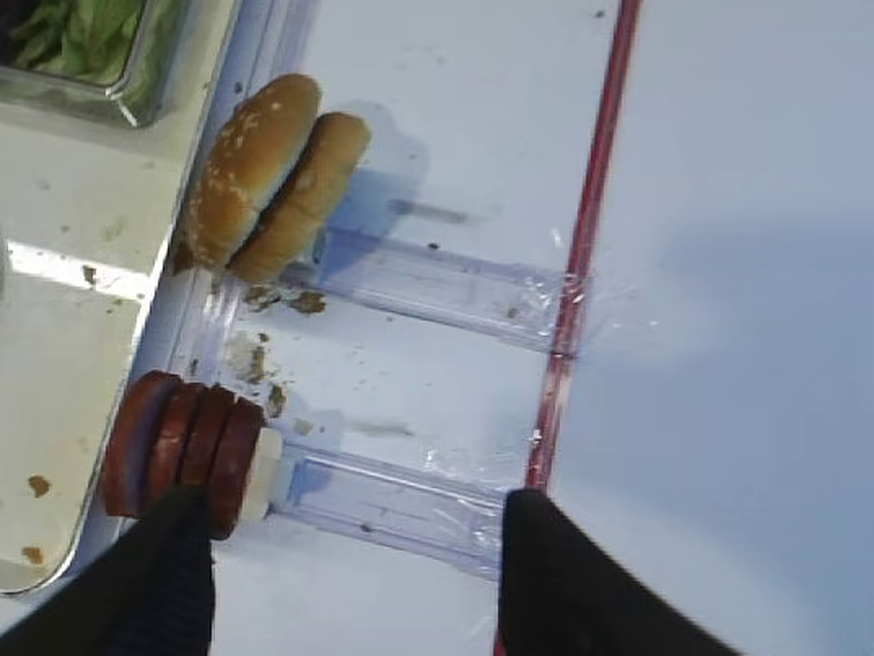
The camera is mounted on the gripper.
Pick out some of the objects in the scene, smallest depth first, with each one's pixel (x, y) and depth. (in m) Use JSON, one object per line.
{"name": "burger patty", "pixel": [230, 472], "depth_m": 0.321}
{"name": "clear plastic holder", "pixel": [417, 511], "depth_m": 0.367}
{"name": "clear plastic holder", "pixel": [518, 305], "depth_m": 0.384}

